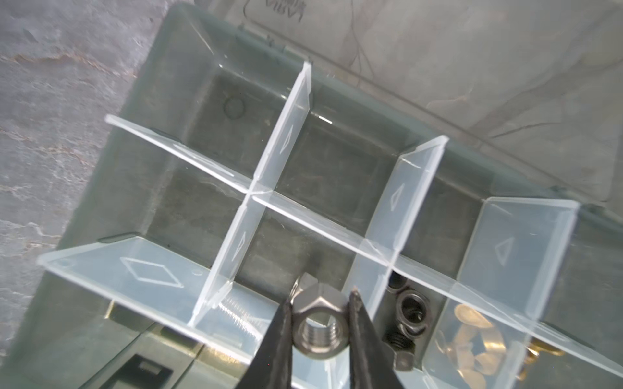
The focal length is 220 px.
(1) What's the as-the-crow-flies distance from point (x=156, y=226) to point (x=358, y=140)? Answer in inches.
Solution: 6.0 inches
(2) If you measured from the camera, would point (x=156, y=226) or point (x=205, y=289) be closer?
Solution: point (x=205, y=289)
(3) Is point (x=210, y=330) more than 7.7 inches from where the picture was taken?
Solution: no
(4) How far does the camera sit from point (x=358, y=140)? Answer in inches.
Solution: 6.2 inches
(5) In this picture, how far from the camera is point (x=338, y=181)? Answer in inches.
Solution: 6.2 inches
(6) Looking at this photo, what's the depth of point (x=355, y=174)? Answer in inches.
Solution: 6.2 inches
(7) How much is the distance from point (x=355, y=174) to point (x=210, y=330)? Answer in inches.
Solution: 4.7 inches
